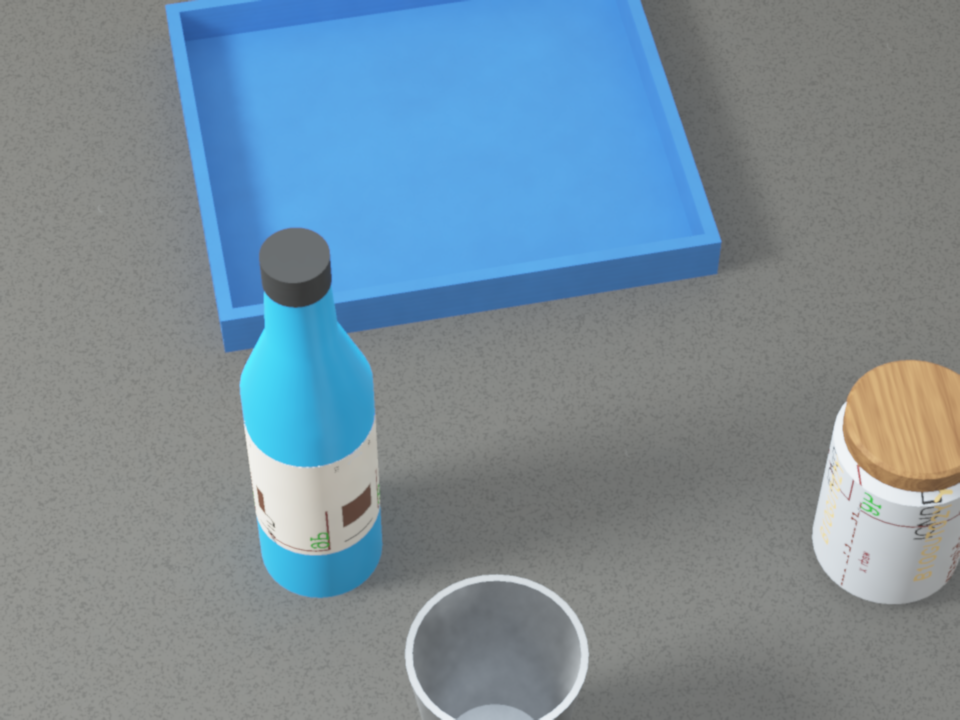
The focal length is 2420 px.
The segment joining the jar at (893,485) and the tray at (437,152) has a length of 37 cm.
The range from the camera to the tray at (437,152) is 135 cm.
The bottle at (310,428) has a depth from the camera of 107 cm.
From the bottle at (310,428) to the spot at (220,181) it is 31 cm.
Of the spot at (579,168) and the spot at (308,491), the one sitting further away is the spot at (579,168).
